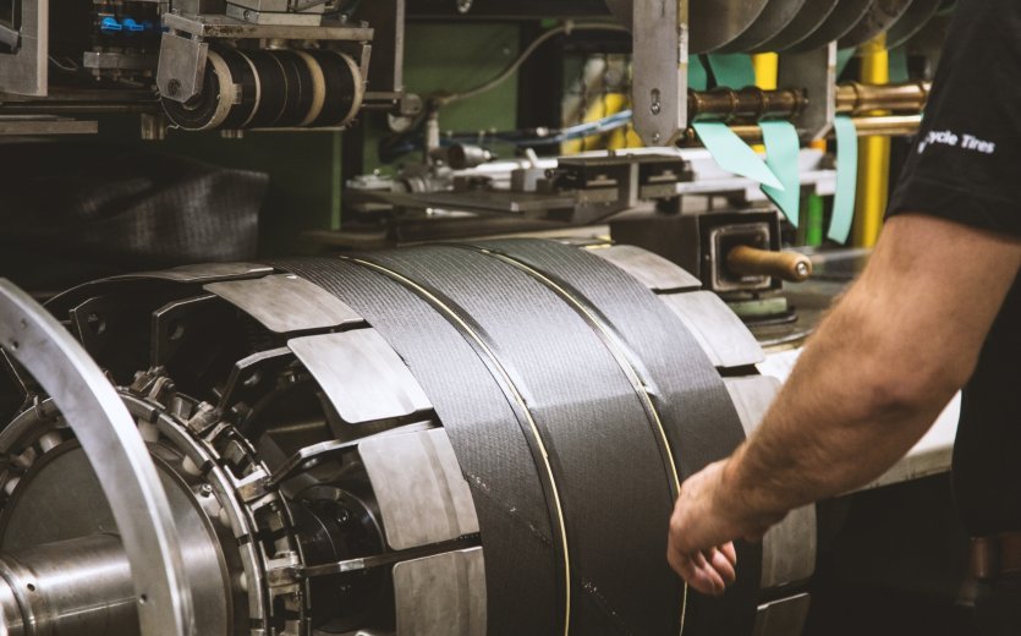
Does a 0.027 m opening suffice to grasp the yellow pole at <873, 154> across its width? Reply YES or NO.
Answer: NO
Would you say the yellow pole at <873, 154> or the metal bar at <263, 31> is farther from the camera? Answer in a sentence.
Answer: Of the yellow pole at <873, 154> and the metal bar at <263, 31>, the more distant from the viewpoint is the yellow pole.
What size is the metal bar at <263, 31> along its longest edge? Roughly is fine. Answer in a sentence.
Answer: Measured along its longest side, the metal bar at <263, 31> is about 0.3 m.
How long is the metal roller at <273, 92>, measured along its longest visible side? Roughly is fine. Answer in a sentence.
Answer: Based on the photo, the length of the metal roller at <273, 92> is estimated at 0.3 m.
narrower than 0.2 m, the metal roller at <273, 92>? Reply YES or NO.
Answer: YES
